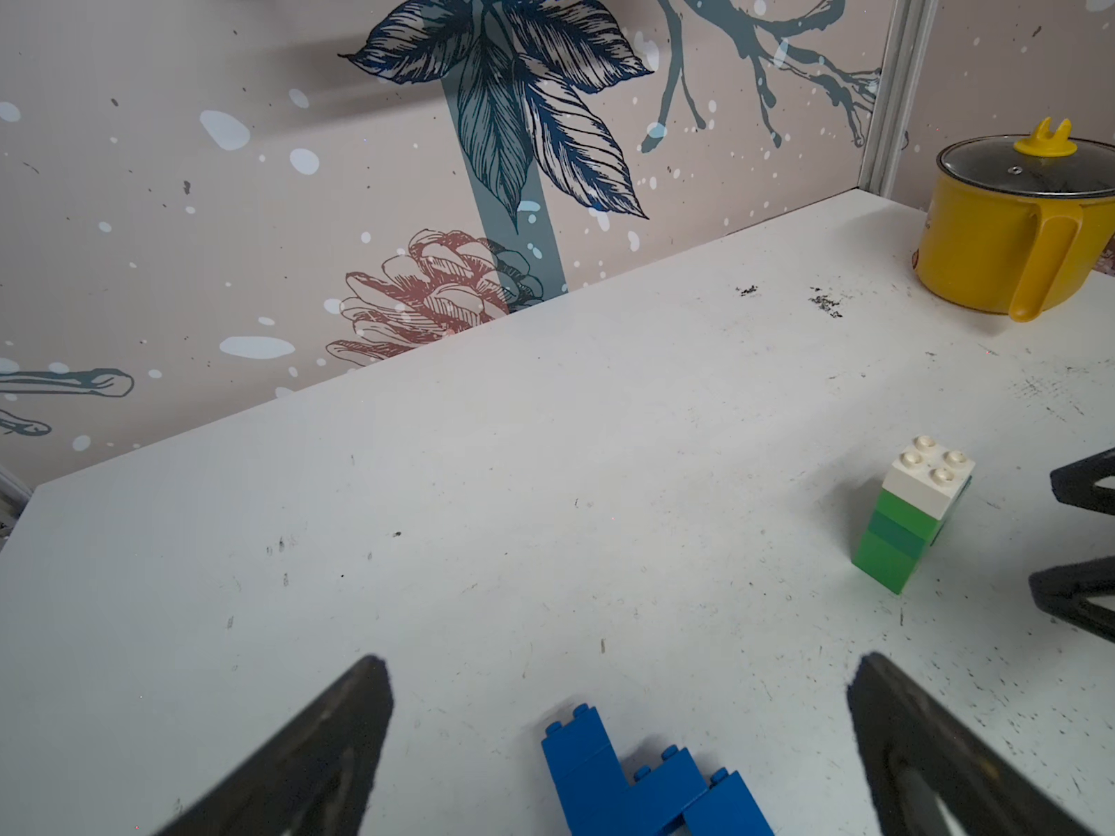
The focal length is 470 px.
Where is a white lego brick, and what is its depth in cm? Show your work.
Pixel: (929, 471)
Endpoints: (911, 504), (944, 447)
Span in pixels = sqrt((944 - 911)^2 + (504 - 447)^2) = 66 px
True span: about 3.7 cm
Depth = focal length * true span / span in pixels = 470 * 3.7 / 66 = 26.3 cm
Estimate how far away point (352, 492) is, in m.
0.419
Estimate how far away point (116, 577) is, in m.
0.381
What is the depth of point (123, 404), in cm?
49.4
